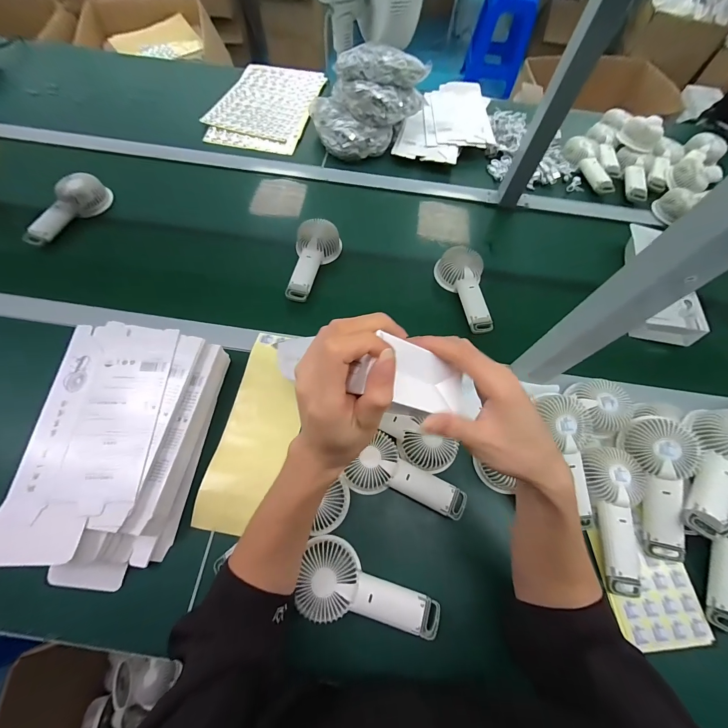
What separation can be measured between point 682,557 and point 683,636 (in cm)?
8.9

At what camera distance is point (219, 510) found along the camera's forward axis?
0.431 metres

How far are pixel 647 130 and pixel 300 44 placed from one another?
196.5 centimetres

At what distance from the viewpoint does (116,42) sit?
3.863ft

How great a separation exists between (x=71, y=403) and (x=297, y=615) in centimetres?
37.9

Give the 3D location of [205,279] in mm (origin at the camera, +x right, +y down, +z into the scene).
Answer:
(-277, -147, 550)

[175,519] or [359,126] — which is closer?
[175,519]

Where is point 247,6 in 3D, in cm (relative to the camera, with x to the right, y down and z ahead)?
(-64.4, -197.1, 173.0)

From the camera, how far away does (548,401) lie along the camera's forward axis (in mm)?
457

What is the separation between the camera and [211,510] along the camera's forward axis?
42.5cm

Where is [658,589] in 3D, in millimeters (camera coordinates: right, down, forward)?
(378, 289, 403)

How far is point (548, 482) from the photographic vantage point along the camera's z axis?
0.247 meters

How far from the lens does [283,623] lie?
12.94 inches

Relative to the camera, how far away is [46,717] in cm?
61.3

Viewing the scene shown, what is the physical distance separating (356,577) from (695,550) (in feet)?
1.450

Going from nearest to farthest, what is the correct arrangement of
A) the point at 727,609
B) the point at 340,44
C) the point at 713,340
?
the point at 727,609
the point at 713,340
the point at 340,44

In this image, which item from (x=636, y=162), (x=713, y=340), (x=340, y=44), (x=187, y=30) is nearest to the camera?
(x=713, y=340)

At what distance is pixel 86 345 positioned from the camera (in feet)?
1.399

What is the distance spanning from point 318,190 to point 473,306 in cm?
42.7

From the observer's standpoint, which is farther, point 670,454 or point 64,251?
point 64,251

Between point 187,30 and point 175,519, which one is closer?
point 175,519

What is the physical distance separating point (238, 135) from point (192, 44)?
98.3cm

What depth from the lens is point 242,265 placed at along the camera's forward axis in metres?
0.581
